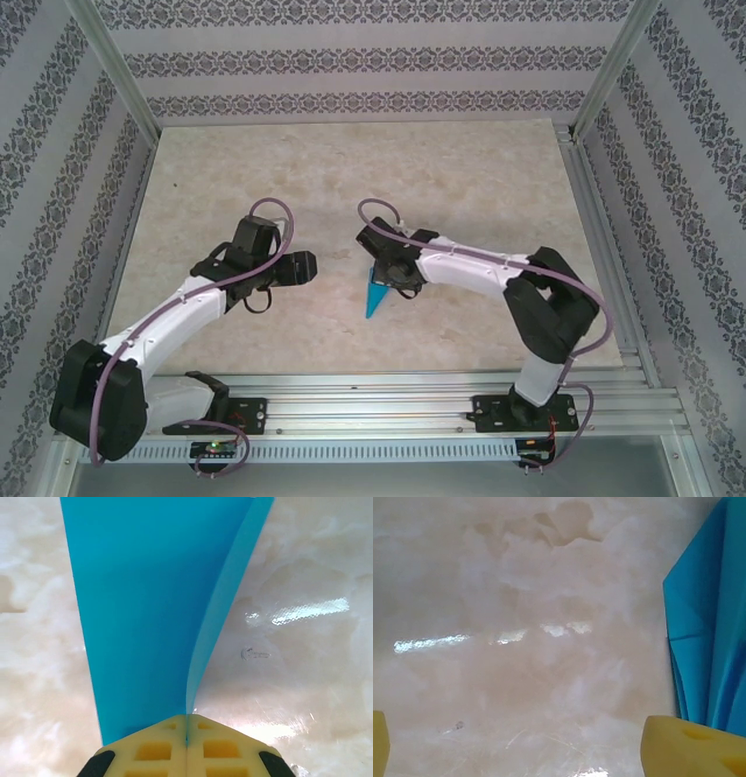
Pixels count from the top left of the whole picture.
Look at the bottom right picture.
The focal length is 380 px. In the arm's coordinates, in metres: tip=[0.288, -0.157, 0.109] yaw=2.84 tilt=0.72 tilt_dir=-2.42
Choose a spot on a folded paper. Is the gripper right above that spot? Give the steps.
Folded paper: pixel (742, 621)
Going straight down, the gripper lands at: (432, 691)
Offset right in the picture ~ 0.177 m
Offset up in the picture ~ 0.038 m
Picture right, in the arm's axes = (cos(yaw), sin(yaw)) = (cos(2.84), sin(2.84)) = (-0.955, 0.297)
Picture up, in the arm's axes = (-sin(yaw), cos(yaw)) = (-0.297, -0.955)
Move = offset right * picture right + offset up * picture up = 0.177 * (-0.955, 0.297) + 0.038 * (-0.297, -0.955) = (-0.180, 0.016) m
Target = tip + move = (0.288, -0.157) + (-0.180, 0.016) = (0.108, -0.141) m
Length of the move = sqrt((-0.180)**2 + 0.016**2) = 0.181 m
Lined up (within 0.02 m)? 0.181 >= 0.02, so no
